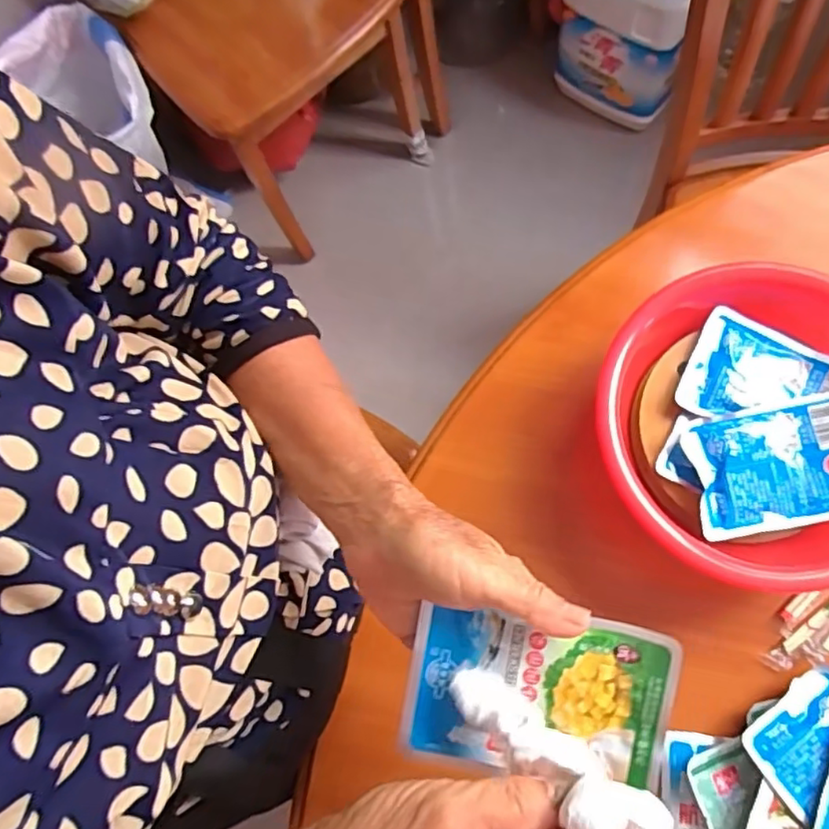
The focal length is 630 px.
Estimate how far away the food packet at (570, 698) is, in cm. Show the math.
Edges: (410, 673), (670, 710)
Physical size ≈ 13.0 cm
Size in the image = √((670 − 410)² + (710 − 673)²) = 263 px
Distance from the camera = focal length × physical size / size in the image = 630 × 13.0 / 263 = 31.1 cm
